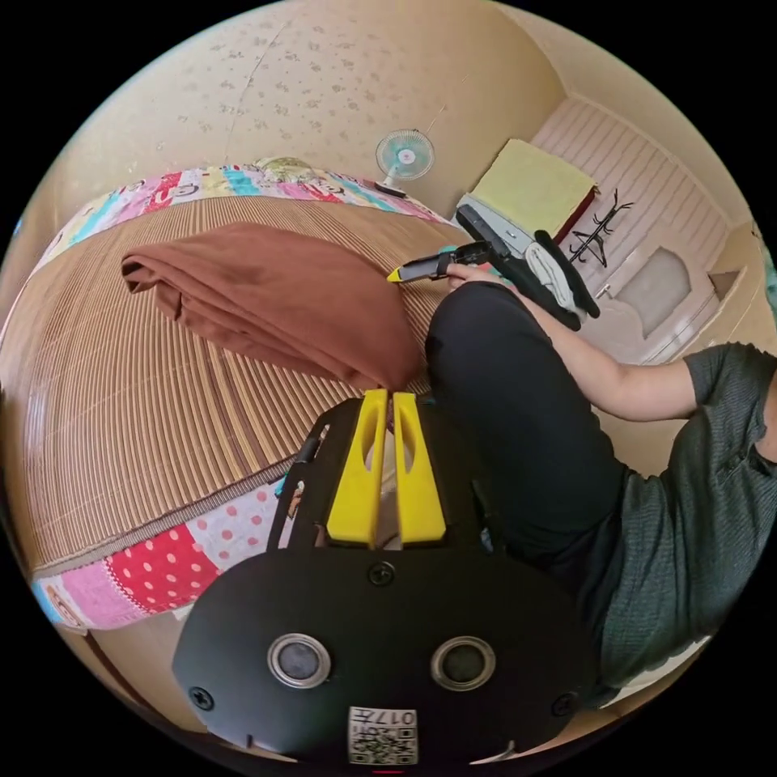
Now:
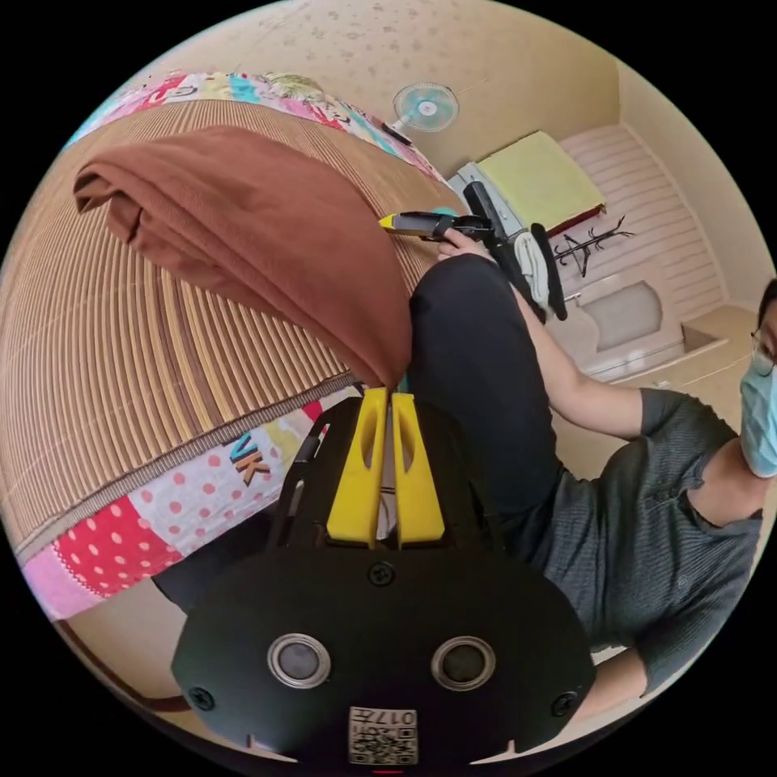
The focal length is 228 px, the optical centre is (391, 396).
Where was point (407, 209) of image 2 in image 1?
[412, 258]
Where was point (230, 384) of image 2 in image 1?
[273, 434]
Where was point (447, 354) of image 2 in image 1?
[467, 380]
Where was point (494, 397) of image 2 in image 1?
[523, 410]
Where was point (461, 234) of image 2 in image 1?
[464, 265]
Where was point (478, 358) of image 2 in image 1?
[497, 375]
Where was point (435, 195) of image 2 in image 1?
[438, 237]
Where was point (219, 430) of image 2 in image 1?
[265, 471]
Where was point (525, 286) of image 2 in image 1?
[548, 295]
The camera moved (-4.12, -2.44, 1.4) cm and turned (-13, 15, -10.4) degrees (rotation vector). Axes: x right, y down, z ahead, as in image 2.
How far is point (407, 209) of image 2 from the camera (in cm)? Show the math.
Match in image 1: (412, 258)
Lens distortion: too large to triangulate
Depth ≈ 54.0 cm
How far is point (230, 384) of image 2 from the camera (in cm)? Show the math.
Match in image 1: (273, 434)
Lens distortion: too large to triangulate
Depth ≈ 17.3 cm
